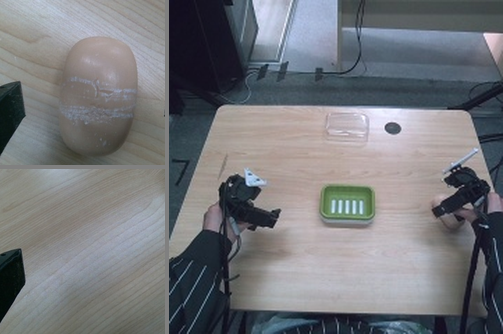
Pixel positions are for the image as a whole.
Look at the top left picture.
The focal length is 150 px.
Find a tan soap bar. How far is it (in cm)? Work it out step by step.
Location: (98, 94)
Edges: (92, 155), (103, 37)
Apparent span = sqrt((103 - 92)**2 + (155 - 37)**2) = 119 px
Physical span ~ 8.8 cm
Depth = focal length * physical span / apparent span = 150 * 8.8 / 119 = 11.1 cm
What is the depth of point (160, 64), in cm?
12.9
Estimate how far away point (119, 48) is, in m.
0.11
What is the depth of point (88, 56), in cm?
10.4
